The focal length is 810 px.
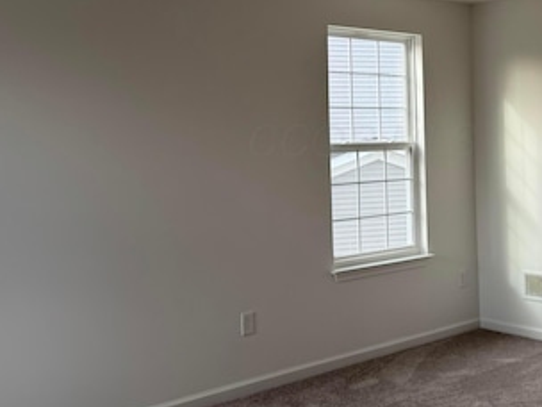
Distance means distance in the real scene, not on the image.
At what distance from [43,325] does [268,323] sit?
125cm

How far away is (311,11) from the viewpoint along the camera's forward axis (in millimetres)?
4643

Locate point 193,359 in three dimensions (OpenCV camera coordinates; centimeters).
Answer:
(-38, 78, 426)

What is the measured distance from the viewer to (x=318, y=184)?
4739 millimetres

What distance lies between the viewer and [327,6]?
186 inches

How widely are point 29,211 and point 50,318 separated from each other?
1.61 ft

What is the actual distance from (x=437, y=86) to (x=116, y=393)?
9.19 feet

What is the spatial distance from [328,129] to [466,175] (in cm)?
129

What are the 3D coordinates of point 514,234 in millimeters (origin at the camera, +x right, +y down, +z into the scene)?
(1639, 213, 5361)

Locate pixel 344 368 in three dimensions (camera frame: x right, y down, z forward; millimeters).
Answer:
(440, 961, 4823)

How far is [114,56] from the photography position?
154 inches

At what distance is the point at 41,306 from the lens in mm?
3780

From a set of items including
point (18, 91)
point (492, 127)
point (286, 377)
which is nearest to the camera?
point (18, 91)

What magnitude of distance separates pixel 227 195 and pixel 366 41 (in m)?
1.44

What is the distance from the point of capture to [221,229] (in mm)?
4338

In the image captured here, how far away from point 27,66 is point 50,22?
0.23 metres

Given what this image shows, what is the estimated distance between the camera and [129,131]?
398 centimetres

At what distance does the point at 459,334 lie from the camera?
5471mm

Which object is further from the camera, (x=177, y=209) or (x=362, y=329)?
(x=362, y=329)

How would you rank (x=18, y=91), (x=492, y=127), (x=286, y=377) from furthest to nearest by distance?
(x=492, y=127) → (x=286, y=377) → (x=18, y=91)

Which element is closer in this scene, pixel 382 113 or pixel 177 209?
pixel 177 209

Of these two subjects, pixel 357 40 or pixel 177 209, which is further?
pixel 357 40

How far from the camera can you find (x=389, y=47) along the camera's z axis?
5.15 m
